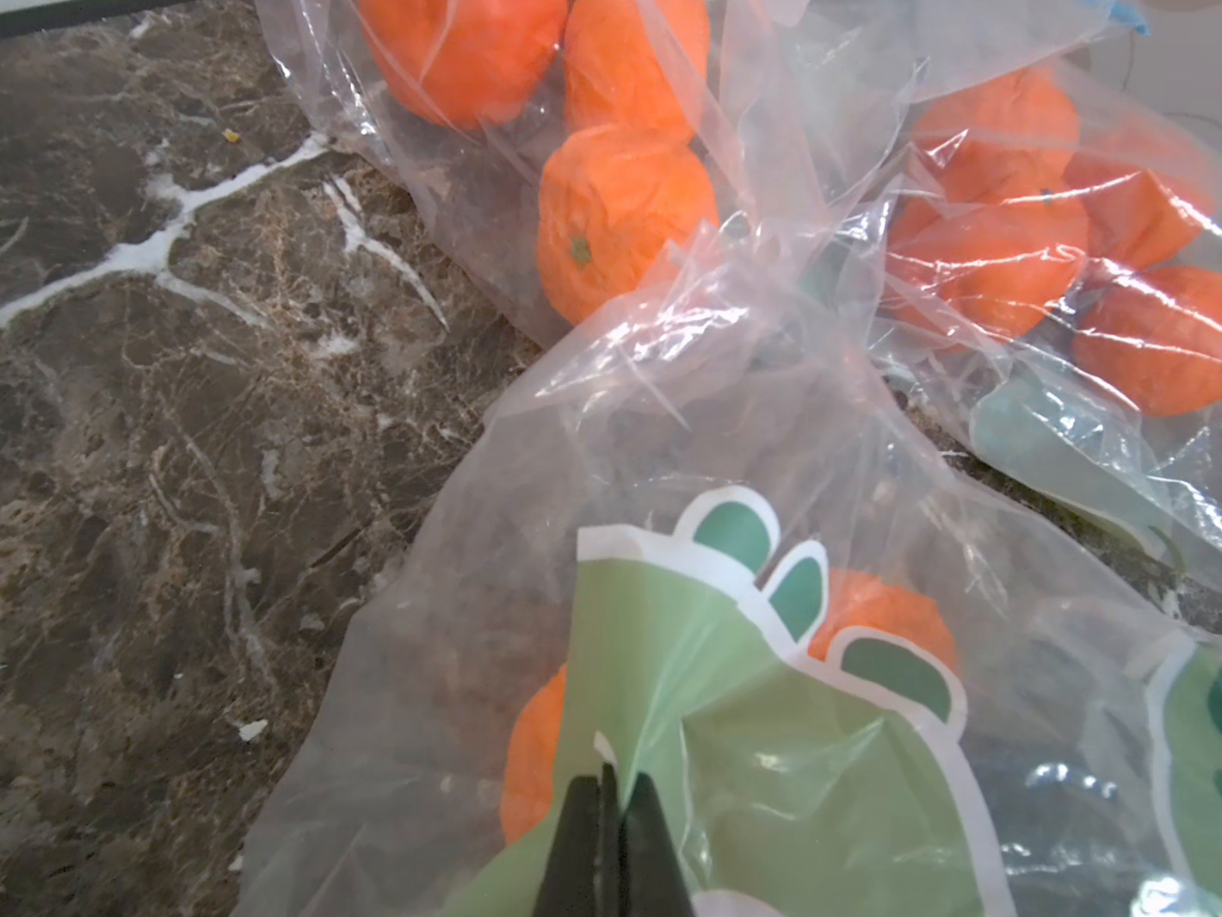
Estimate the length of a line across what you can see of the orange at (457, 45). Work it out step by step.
Real size ≈ 6.2 cm
Endpoints: (370, 45), (558, 45)
Apparent size = 558 − 370 = 188 px
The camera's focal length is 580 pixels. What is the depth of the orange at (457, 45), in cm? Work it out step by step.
Distance from the camera = focal length × real size ÷ apparent size = 580 × 6.2 ÷ 188 = 19.1 cm
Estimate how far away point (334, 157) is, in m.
0.23
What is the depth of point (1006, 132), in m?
0.23
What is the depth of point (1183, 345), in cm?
26.5
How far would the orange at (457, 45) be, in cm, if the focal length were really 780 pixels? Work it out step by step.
Distance from the camera = focal length × real size ÷ apparent size = 780 × 6.2 ÷ 188 = 25.7 cm
